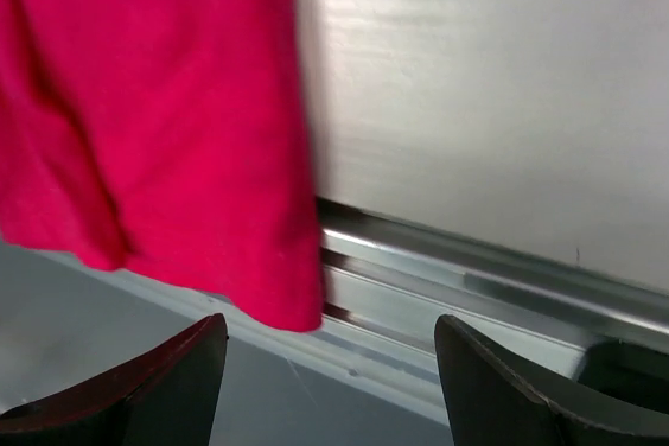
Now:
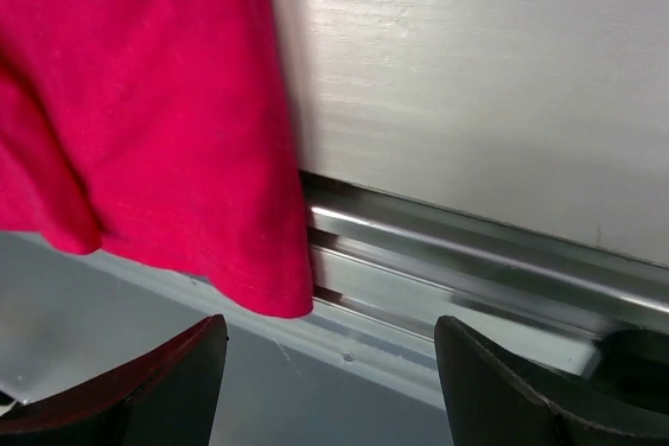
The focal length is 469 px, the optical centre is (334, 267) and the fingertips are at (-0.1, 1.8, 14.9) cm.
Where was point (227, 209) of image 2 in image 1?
[246, 228]
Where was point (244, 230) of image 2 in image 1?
[262, 247]
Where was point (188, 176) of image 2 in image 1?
[213, 199]
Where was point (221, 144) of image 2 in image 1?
[246, 170]
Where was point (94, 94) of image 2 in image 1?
[134, 127]
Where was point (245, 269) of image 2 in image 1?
[261, 285]
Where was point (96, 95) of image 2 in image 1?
[136, 128]
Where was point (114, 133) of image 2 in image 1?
[149, 161]
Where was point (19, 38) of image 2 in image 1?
[72, 78]
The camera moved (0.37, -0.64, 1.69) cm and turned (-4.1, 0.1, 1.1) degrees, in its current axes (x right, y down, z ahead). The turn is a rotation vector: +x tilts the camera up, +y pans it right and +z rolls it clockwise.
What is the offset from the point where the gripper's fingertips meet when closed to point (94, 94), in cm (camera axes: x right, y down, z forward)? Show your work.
In image 1: (134, 127)
Lens distortion: small
Without the rotation = (134, 127) rotated by (4.1, -0.1, -1.1) degrees = (125, 93)
Parallax in x = 125 − 94 = 31 px
Pixels from centre = 125 − 334 = -209 px
Depth = (focal length × move right − pixels from centre × move ahead) ÷ parallax = (469 × 0.37 − (-209) × 1.69) ÷ 31 = (173.53 − (-353.21)) ÷ 31 = 526.74 ÷ 31 = 17.0 cm
Right of the camera ≈ -8.8 cm
Down from the camera ≈ -6.4 cm
Offset = (right, down, depth) − fingertips = (-8.8, -6.4, 17.0) − (-0.1, 1.8, 14.9) = (-8.7, -8.2, 2.1) cm
Would the fingertips close on that exact spot? no
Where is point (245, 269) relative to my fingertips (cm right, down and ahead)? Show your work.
In image 1: (261, 285)
Lens distortion: small
Without the rotation = (261, 285) rotated by (4.1, -0.1, -1.1) degrees = (260, 253)
Parallax in y = 253 − 269 = -16 px
Pixels from centre = 253 − 267 = -14 px
Depth = (focal length × move down − pixels from centre × move ahead) ÷ parallax = (469 × (-0.64) − (-14) × 1.69) ÷ (-16) = (-300.16 − (-23.66)) ÷ (-16) = -276.5 ÷ (-16) = 17.3 cm
Right of the camera = (x − centre x) × depth ÷ focal length = (245 − 334) × 17.3 ÷ 469 = -3.3 cm
Down from the camera = (y − centre y) × depth ÷ focal length = (269 − 267) × 17.3 ÷ 469 = 0.1 cm
Offset = (right, down, depth) − fingertips = (-3.3, 0.1, 17.3) − (-0.1, 1.8, 14.9) = (-3.2, -1.7, 2.4) cm
Would the fingertips close on that exact spot? no
